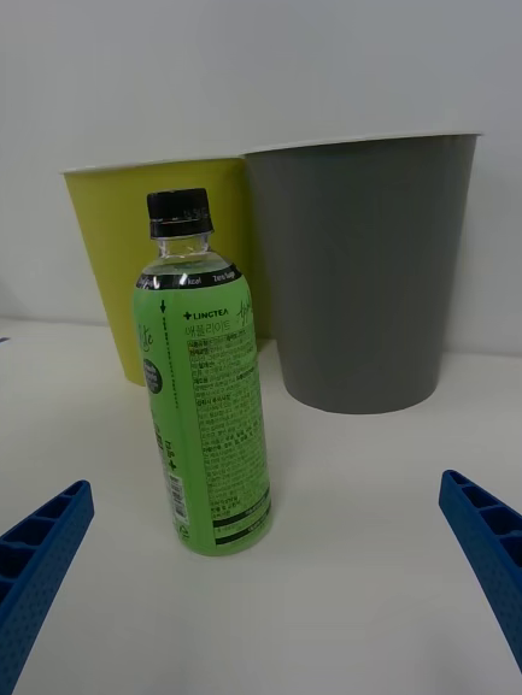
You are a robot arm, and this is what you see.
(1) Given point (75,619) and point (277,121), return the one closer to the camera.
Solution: point (75,619)
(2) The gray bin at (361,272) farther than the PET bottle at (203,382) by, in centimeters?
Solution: 13.8
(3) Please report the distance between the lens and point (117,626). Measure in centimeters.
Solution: 23.9
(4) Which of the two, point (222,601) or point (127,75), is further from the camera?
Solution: point (127,75)
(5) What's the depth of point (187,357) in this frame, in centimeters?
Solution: 23.1
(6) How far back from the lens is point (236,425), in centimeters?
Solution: 25.3
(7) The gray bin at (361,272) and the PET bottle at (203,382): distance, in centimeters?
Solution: 19.1
